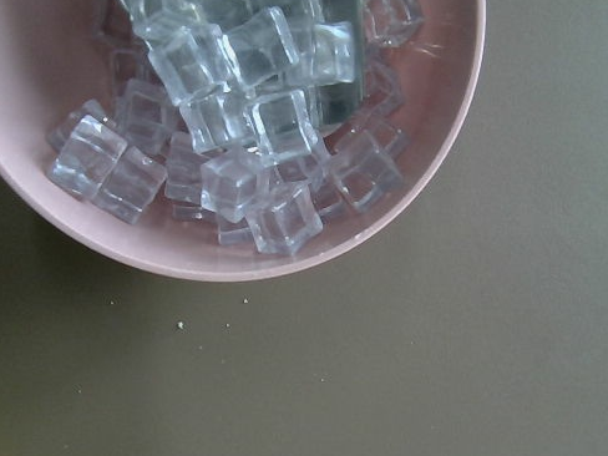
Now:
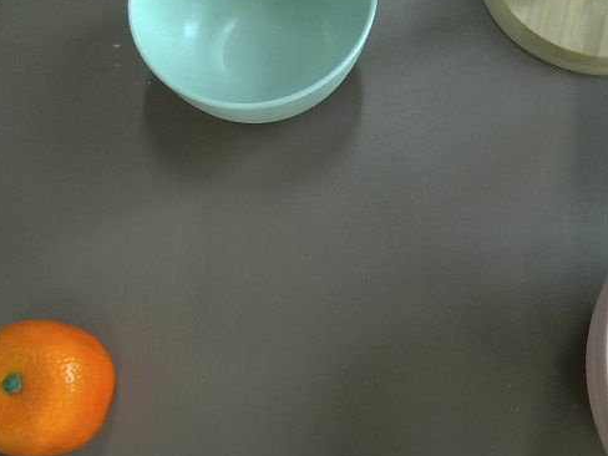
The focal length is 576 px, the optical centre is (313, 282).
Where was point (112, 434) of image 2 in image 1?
out of view
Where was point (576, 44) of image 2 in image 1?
out of view
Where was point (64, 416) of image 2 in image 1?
out of view
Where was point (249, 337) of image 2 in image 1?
out of view
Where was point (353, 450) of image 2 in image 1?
out of view
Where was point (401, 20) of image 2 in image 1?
out of view
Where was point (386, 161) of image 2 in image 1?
out of view
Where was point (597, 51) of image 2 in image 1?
out of view
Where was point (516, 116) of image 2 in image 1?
out of view
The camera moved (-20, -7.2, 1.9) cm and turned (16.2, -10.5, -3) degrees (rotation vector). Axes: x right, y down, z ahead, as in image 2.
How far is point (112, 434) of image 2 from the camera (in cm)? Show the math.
Same point in image 1: out of view, so can't triangulate
Estimated depth ≈ 32.6 cm
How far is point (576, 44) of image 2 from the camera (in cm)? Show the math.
Same point in image 1: out of view, so can't triangulate
Estimated depth ≈ 34.0 cm
